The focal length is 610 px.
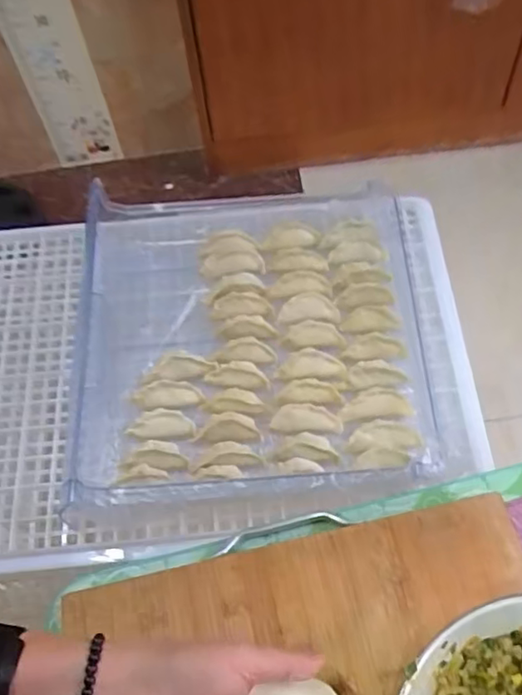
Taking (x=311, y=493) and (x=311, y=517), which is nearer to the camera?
(x=311, y=517)

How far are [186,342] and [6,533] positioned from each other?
0.937ft

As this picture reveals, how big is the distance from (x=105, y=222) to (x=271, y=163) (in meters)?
0.700

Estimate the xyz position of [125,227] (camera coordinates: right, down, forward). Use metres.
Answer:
(-0.167, -0.142, 0.823)

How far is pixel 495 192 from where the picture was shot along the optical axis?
1456 millimetres

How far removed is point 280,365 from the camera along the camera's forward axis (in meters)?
0.675

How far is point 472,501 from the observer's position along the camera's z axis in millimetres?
469

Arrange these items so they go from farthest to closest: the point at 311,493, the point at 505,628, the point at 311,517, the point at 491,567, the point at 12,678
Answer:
the point at 311,493
the point at 311,517
the point at 491,567
the point at 505,628
the point at 12,678

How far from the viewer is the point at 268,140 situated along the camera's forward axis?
1386mm

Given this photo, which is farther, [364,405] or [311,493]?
[364,405]

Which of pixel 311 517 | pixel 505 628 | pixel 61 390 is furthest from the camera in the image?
pixel 61 390

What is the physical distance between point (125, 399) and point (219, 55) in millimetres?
774

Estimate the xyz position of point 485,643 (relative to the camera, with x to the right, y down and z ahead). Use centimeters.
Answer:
(15.2, 19.8, 37.0)

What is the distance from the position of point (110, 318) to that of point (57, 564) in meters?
0.283

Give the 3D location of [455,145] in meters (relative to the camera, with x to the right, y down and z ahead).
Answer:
(0.449, -0.444, 1.475)

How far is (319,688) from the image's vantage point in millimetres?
350

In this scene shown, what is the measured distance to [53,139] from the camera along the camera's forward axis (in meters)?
1.396

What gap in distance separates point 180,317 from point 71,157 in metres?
0.853

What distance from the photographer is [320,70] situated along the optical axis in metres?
1.286

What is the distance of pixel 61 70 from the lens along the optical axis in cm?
128.6

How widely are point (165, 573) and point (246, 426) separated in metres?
0.210

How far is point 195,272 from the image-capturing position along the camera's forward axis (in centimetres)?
76.9

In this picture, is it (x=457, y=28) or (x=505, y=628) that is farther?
(x=457, y=28)
